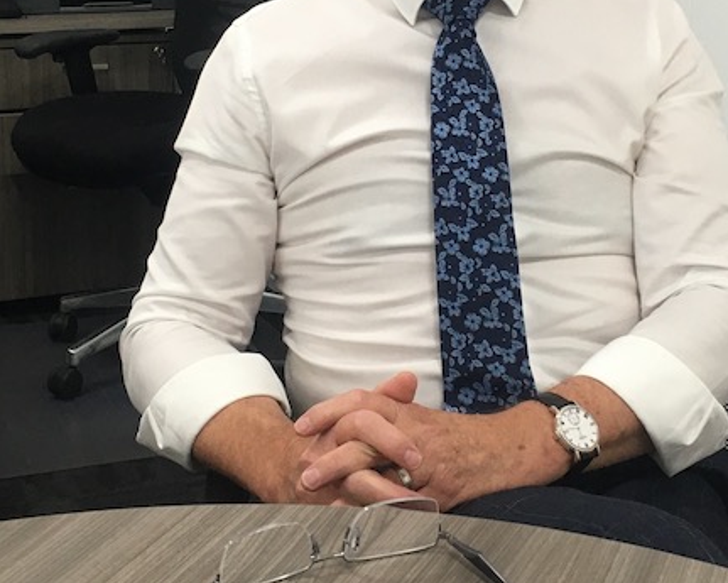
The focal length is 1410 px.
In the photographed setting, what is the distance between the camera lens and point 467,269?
1.41 meters

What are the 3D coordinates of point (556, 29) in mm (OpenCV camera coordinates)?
(206, -279, 1486)

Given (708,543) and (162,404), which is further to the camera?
(162,404)

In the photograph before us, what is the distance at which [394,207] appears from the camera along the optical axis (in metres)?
1.45

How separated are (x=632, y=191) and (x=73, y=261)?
8.04 feet

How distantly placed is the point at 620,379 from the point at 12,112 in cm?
250

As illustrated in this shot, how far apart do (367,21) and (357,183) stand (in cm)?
18

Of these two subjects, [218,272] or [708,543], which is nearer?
[708,543]

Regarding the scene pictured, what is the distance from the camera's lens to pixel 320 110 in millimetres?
1464

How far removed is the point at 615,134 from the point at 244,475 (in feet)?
1.77

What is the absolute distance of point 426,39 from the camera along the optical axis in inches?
58.1

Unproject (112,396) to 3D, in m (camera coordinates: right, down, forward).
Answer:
(-0.56, 0.23, 3.19)

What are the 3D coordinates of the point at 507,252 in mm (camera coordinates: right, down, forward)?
(145, -39, 1418)

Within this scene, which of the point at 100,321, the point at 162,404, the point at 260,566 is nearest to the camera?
the point at 260,566

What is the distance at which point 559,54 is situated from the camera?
4.85ft

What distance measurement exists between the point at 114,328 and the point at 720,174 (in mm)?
2034

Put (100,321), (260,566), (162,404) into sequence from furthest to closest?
(100,321)
(162,404)
(260,566)

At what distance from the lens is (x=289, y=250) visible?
1504mm

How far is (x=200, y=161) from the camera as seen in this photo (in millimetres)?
1475

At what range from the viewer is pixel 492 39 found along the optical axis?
148 cm

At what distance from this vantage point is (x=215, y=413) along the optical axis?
1291 millimetres

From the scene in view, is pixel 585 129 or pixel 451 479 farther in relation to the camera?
pixel 585 129

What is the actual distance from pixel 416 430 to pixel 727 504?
40cm
